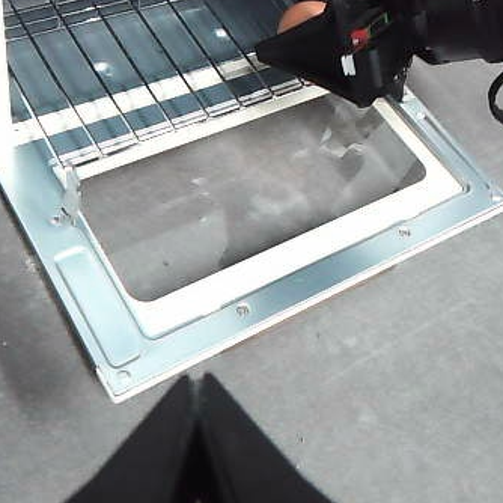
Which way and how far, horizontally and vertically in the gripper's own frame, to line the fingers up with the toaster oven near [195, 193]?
0.3 centimeters to the left, 6.9 centimeters down

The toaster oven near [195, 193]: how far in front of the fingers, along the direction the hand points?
33.6 centimeters

